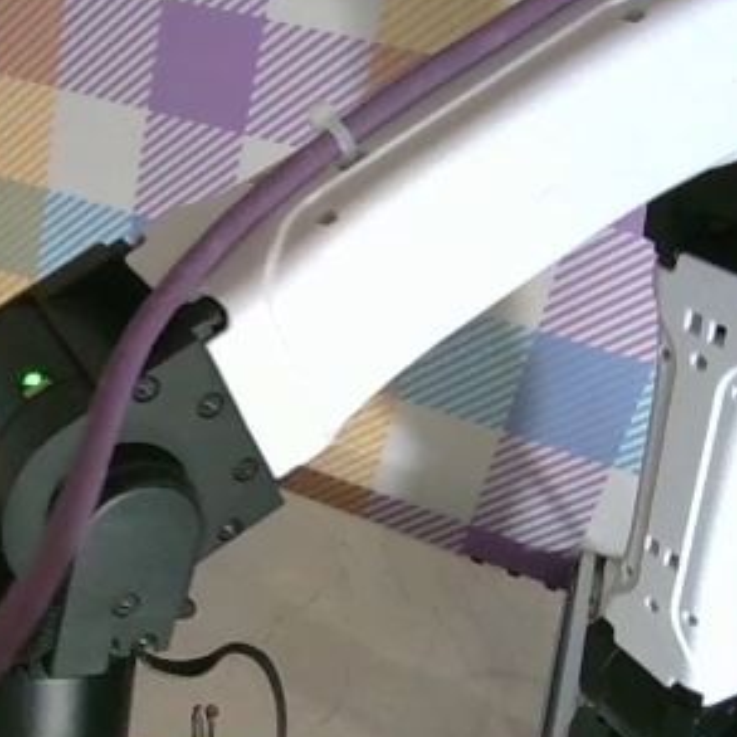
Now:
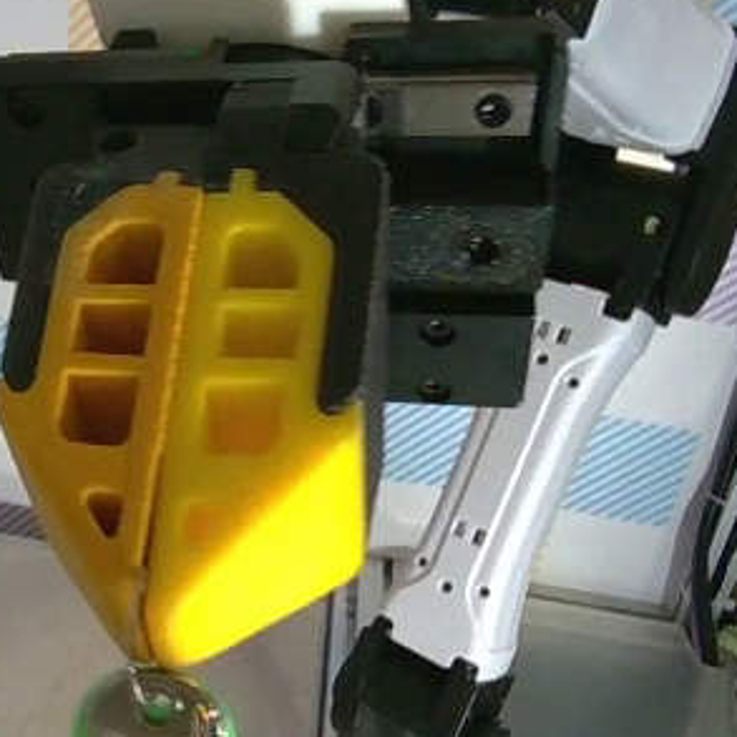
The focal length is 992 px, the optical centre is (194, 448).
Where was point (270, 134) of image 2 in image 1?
moved
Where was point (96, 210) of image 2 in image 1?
moved
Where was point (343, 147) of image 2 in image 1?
moved
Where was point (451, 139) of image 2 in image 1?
moved
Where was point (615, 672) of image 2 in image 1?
out of view
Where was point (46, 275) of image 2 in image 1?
moved
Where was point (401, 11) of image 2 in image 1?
out of view
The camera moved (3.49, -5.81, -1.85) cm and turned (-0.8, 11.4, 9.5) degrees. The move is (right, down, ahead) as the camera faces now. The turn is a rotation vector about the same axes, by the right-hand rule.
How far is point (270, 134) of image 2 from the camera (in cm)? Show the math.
Same point in image 1: it moved, so can't triangulate
Estimated depth ≈ 14.2 cm
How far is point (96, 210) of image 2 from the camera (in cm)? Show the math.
Same point in image 1: it moved, so can't triangulate
Estimated depth ≈ 14.2 cm
